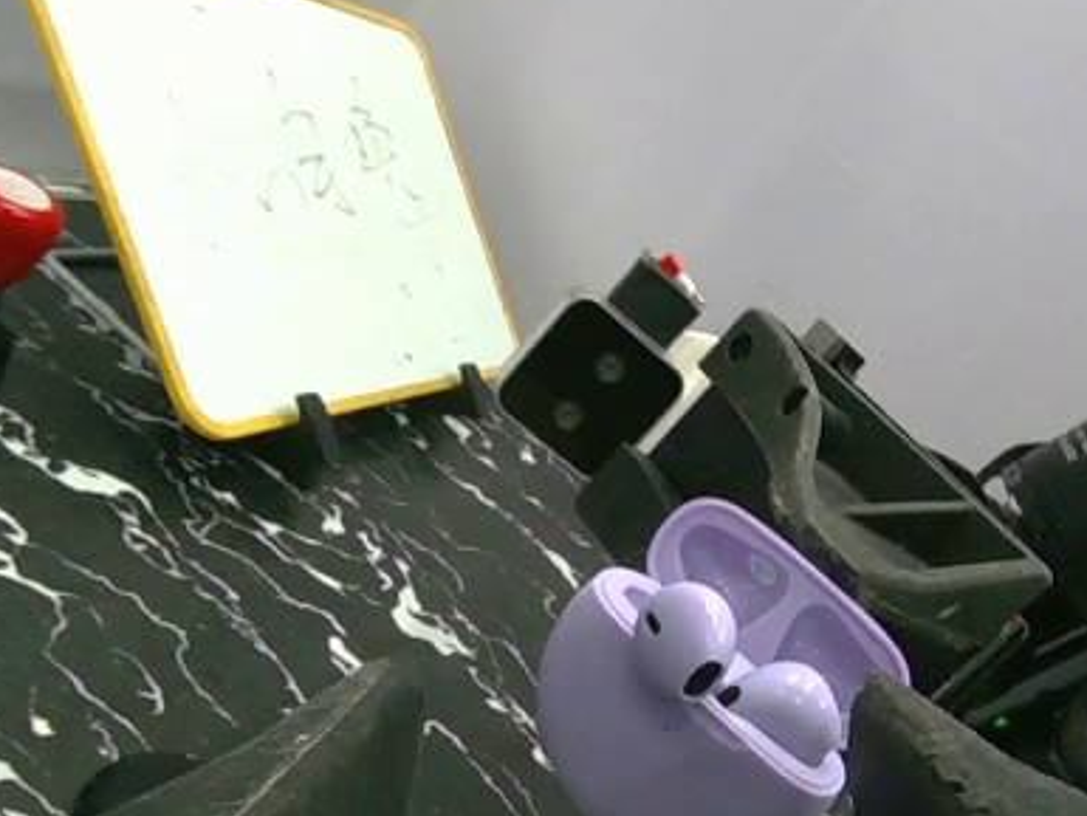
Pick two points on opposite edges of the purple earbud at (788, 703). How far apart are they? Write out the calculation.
Real span: about 1.2 cm
Endpoints: (765, 736), (813, 670)
Apparent span = sqrt((813 - 765)^2 + (736 - 670)^2) = 82 px
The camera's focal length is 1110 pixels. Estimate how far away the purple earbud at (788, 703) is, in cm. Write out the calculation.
Distance from the camera = focal length * real span / apparent span = 1110 * 1.2 / 82 = 16.2 cm
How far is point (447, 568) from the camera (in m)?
0.51
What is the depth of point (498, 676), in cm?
47.5
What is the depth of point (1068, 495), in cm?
30.5
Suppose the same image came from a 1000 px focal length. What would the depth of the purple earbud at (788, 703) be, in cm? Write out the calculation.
Distance from the camera = focal length * real span / apparent span = 1000 * 1.2 / 82 = 14.6 cm
